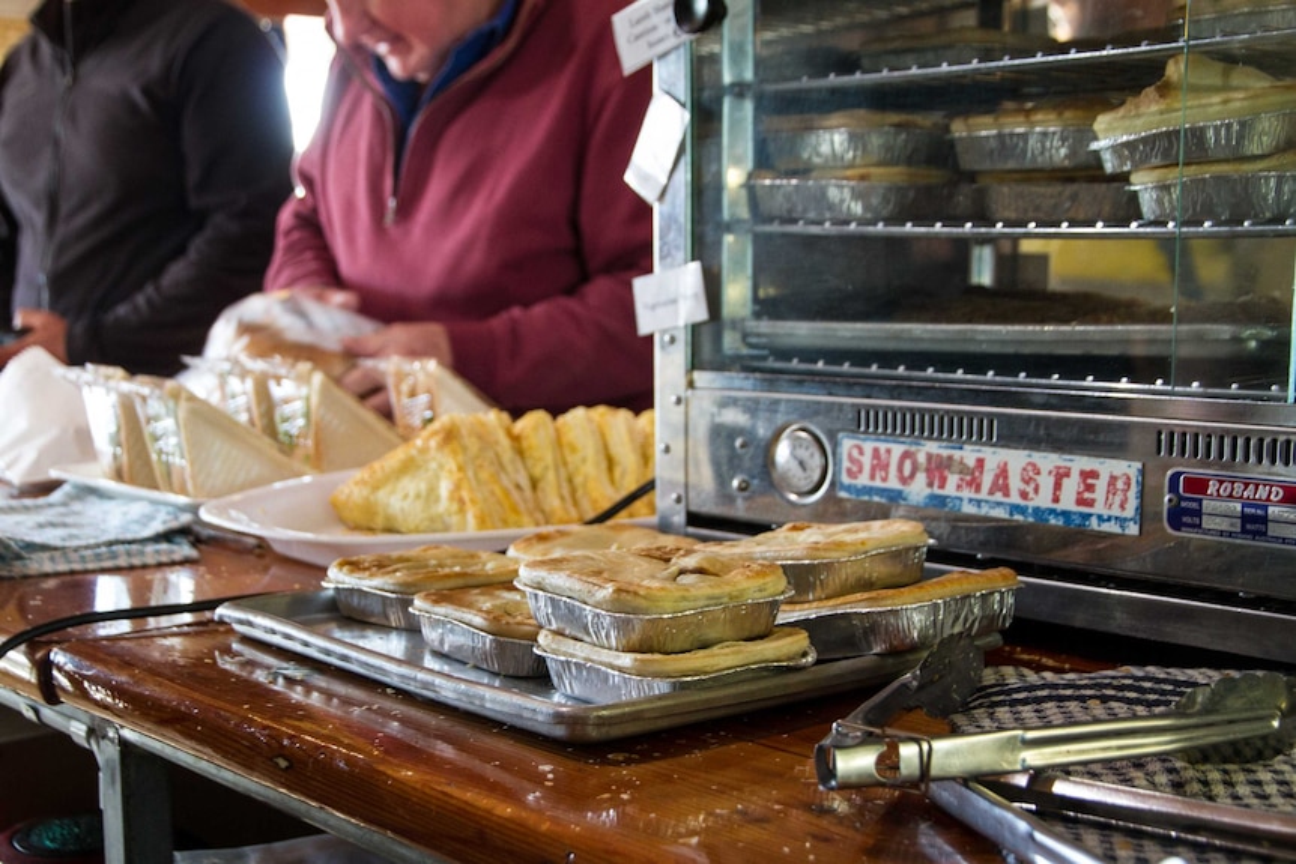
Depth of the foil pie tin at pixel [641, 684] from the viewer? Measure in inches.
38.5 inches
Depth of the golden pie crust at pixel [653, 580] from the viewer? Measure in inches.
39.3 inches
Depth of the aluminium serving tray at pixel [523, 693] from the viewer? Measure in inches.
39.3 inches
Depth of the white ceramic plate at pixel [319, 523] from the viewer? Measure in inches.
60.0 inches
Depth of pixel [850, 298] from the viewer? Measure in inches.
51.0 inches
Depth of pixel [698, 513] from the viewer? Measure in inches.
52.2 inches
